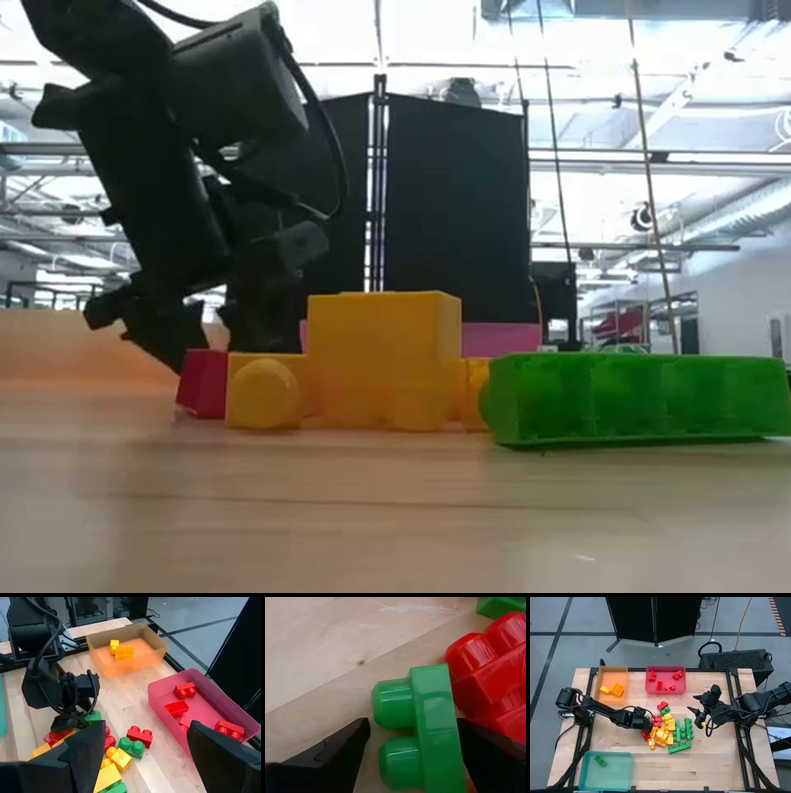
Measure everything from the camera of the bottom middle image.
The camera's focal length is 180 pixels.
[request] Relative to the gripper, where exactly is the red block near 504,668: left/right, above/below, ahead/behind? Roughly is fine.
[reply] 5 cm to the right / 4 cm up / 1 cm back
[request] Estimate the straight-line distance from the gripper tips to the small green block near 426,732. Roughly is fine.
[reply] 4 cm
